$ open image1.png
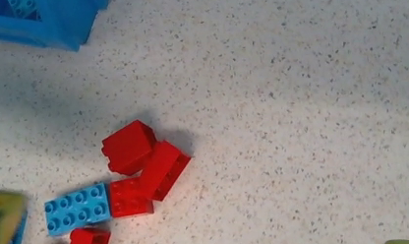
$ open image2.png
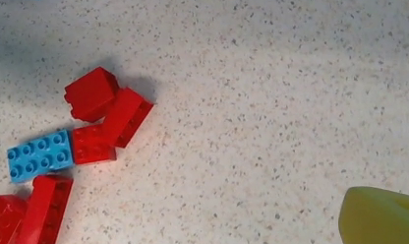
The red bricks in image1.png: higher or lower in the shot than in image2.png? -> lower
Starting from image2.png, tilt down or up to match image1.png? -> up
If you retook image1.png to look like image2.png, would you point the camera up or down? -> down
